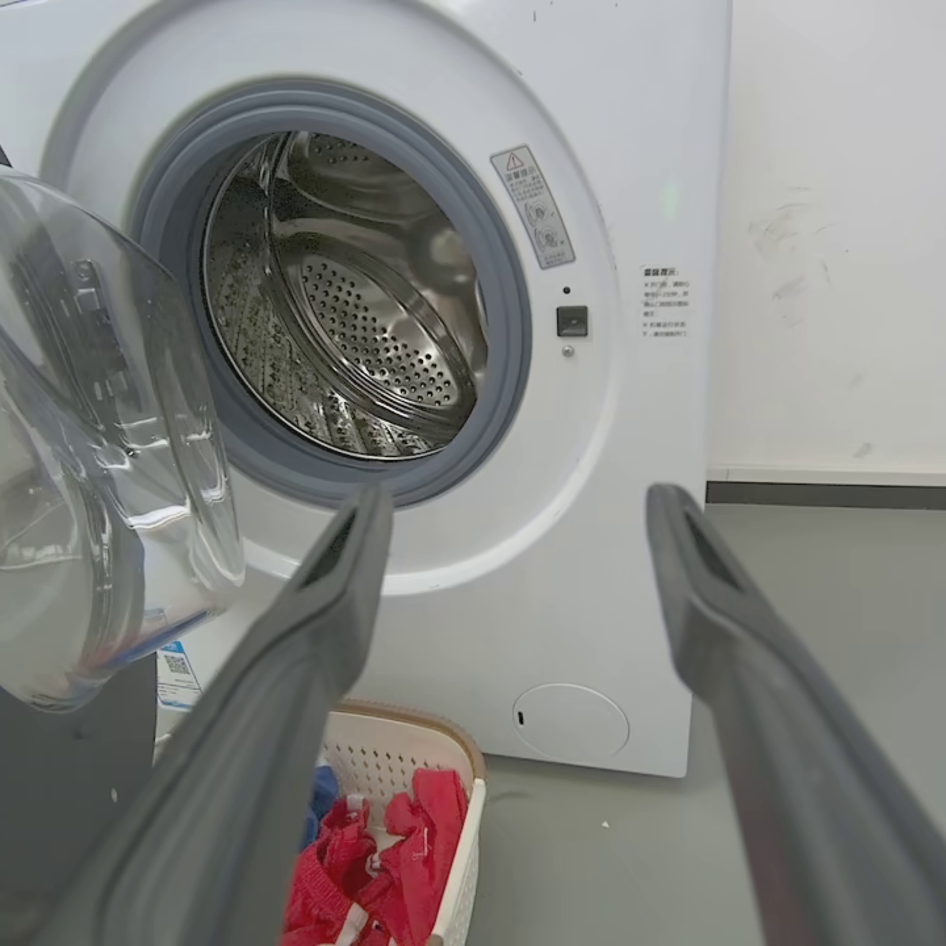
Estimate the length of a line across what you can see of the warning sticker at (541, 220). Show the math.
Real span ≈ 8.1 cm
Edge pixels: (508, 149), (561, 264)
Span in the image = sqrt((561 - 508)^2 + (264 - 149)^2) = 127 px
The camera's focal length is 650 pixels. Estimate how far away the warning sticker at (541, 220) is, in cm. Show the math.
Depth = focal length * real span / span in the image = 650 * 8.1 / 127 = 41.5 cm
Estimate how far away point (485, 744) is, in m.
0.669
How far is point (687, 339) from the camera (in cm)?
43.5
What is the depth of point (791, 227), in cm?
91.8
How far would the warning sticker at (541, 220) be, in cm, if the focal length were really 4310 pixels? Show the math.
Depth = focal length * real span / span in the image = 4310 * 8.1 / 127 = 274.9 cm
